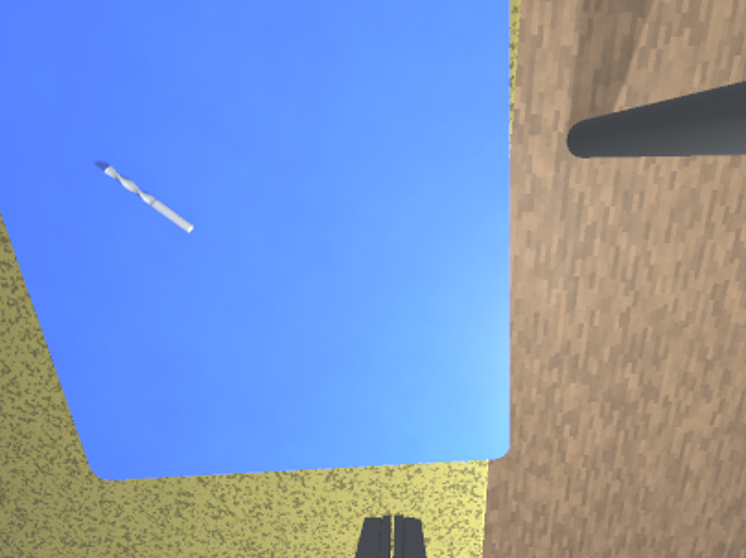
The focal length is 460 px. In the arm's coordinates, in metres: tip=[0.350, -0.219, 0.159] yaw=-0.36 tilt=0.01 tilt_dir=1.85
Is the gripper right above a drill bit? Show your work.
Drill bit: at (151, 201)
Spot straight below the gripper: (404, 308)
Error right in the picture ≈ -0.159 m
Error up in the picture ≈ 0.067 m
Picture right, in the arm's axes = (cos(yaw), sin(yaw)) = (cos(-0.36), sin(-0.36)) = (0.936, -0.352)
Picture up, in the arm's axes = (-sin(yaw), cos(yaw)) = (0.352, 0.936)
Move = error right × picture right + error up × picture up = -0.159 × (0.936, -0.352) + 0.067 × (0.352, 0.936) = (-0.125, 0.119) m
Goal = tip + move = (0.350, -0.219) + (-0.125, 0.119) = (0.225, -0.100) m
Distance to move = √((-0.125)² + 0.119²) = 0.173 m
Lined up (within 0.02 m)? 0.173 ≥ 0.02, so no
